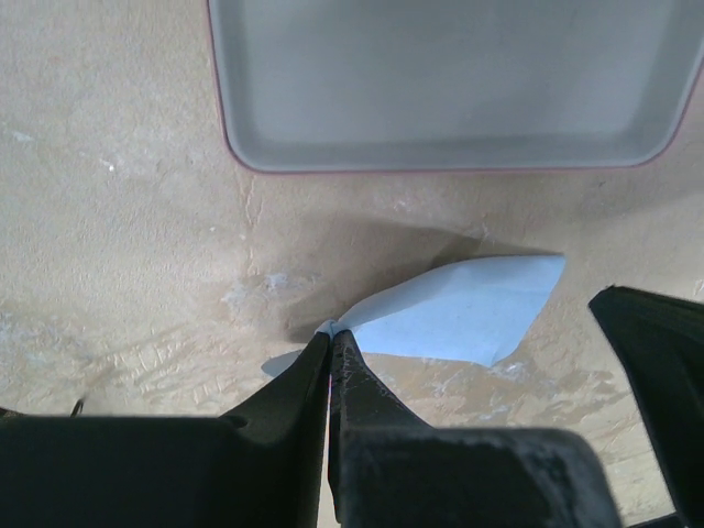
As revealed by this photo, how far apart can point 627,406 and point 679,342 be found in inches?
6.51

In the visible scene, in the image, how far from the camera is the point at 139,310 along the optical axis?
186 mm

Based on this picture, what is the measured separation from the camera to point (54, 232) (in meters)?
0.16

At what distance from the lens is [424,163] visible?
165 millimetres

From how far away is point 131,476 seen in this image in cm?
3.0

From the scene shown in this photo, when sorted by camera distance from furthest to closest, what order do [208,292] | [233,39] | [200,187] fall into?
[208,292] > [200,187] > [233,39]

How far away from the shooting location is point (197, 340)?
0.653 ft

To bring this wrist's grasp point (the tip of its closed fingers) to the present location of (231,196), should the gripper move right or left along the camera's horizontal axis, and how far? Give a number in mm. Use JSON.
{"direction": "left", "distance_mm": 40}

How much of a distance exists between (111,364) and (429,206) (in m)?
0.16

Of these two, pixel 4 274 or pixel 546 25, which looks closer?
pixel 546 25

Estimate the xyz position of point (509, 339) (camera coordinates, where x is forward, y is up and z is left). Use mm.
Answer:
(220, -37, -78)

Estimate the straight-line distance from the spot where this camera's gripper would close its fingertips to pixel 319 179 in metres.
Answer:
0.06

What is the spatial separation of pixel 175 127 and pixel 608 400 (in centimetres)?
27.9

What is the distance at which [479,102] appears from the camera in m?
0.15

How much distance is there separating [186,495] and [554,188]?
18.4cm

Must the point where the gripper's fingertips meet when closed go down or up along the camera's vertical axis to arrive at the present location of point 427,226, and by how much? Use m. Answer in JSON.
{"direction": "up", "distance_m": 0.043}

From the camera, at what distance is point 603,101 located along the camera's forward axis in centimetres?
16.1

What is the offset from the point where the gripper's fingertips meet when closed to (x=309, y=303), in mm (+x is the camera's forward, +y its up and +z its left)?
(47, 9, 14)

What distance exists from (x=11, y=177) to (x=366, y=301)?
141mm

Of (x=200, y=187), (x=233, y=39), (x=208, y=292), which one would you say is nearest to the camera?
(x=233, y=39)

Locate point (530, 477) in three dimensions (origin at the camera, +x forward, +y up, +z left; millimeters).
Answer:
(30, -15, -12)

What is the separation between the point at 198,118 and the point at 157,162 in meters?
0.02

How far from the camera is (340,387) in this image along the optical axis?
92 mm

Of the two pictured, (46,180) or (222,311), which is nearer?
(46,180)

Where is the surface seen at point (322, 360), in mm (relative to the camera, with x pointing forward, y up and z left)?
(111, -24, 9)

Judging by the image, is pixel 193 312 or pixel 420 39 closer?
pixel 420 39

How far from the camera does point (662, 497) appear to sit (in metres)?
0.34
